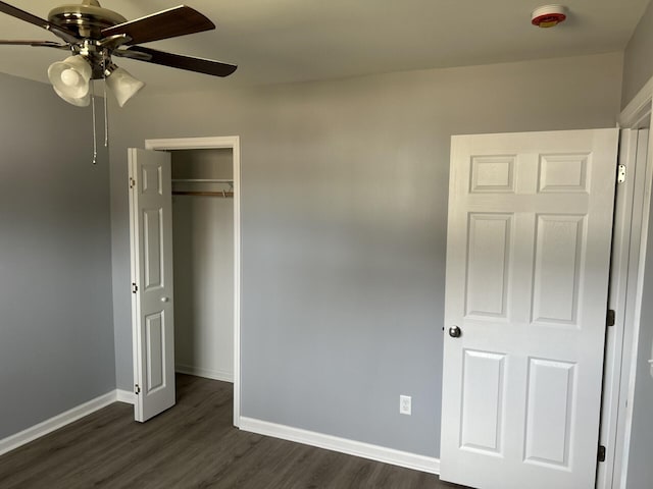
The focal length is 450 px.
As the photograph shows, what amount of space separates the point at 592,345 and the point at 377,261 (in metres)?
1.28

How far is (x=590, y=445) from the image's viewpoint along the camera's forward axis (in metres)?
2.43

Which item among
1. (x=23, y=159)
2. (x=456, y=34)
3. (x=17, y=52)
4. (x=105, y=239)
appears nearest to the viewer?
(x=456, y=34)

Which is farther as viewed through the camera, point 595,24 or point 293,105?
point 293,105

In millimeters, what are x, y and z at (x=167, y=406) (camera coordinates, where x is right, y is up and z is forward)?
(-1311, -1345, 3736)

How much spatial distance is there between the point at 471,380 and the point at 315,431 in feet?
3.99

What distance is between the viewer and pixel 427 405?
2.89 m

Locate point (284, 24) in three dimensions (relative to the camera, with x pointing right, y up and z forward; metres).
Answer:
(-0.19, 1.00, 2.06)

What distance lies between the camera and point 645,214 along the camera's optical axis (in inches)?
69.1

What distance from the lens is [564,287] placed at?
2.42m

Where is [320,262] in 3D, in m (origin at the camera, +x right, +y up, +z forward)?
(-0.04, -0.12, 3.10)

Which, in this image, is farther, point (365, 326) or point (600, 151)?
point (365, 326)

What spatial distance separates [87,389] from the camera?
3.64 m

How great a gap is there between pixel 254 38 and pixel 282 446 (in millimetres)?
2642

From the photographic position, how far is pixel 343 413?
3.12m

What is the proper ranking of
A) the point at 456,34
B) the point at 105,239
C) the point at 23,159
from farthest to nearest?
1. the point at 105,239
2. the point at 23,159
3. the point at 456,34

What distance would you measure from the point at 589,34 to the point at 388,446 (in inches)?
103

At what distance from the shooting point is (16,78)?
303cm

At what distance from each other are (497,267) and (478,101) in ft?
3.21

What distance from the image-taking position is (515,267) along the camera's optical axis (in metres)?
2.50

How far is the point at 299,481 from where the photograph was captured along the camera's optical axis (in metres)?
2.81

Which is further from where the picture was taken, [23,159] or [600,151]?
[23,159]

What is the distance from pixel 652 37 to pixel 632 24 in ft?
1.16
